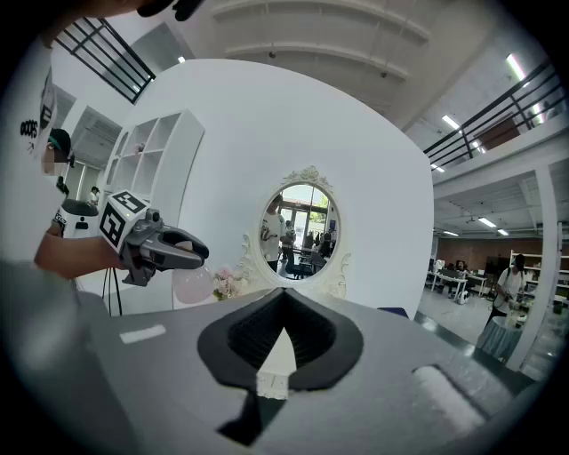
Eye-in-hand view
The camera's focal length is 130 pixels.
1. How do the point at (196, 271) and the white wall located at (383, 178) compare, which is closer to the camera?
the point at (196, 271)
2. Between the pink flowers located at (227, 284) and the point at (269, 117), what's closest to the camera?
the pink flowers located at (227, 284)
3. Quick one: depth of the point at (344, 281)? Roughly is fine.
69 centimetres
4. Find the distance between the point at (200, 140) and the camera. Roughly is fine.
79 centimetres
